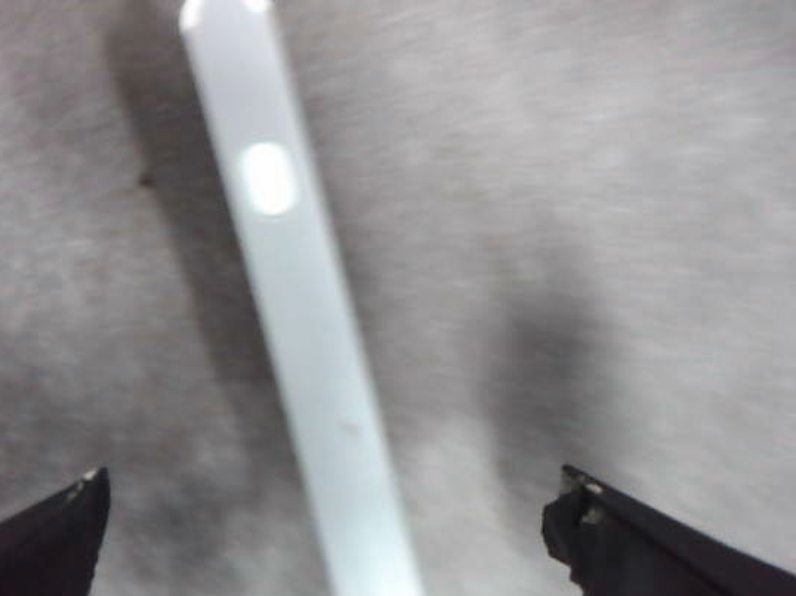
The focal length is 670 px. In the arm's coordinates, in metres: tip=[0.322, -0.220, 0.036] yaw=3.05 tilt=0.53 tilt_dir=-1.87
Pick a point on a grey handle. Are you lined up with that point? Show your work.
Grey handle: pixel (315, 371)
Going straight down, the gripper lands at: (322, 487)
Error right in the image ≈ -0.001 m
Error up in the image ≈ 0.027 m
Image right, in the arm's axes = (cos(yaw), sin(yaw)) = (cos(3.05), sin(3.05)) = (-0.996, 0.091)
Image up, in the arm's axes = (-sin(yaw), cos(yaw)) = (-0.091, -0.996)
Move = error right · image right + error up · image up = -0.001 · (-0.996, 0.091) + 0.027 · (-0.091, -0.996) = (-0.001, -0.027) m
Target = tip + move = (0.322, -0.220) + (-0.001, -0.027) = (0.321, -0.247) m
Length of the move = √((-0.001)² + (-0.027)²) = 0.027 m
Lined up (within 0.02 m)? 0.027 ≥ 0.02, so no
